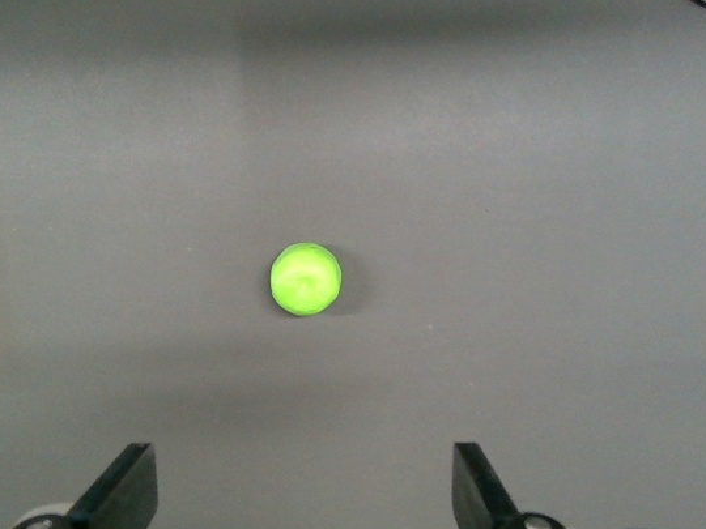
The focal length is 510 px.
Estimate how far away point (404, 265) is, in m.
0.581
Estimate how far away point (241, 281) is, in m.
0.591
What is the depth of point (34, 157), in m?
0.573
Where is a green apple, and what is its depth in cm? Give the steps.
Position in the image: (305, 278)
Edges: (305, 242), (305, 316)
Apparent span = 316 − 242 = 74 px
True span ≈ 7.9 cm
Depth = focal length × true span ÷ apparent span = 510 × 7.9 ÷ 74 = 54.4 cm
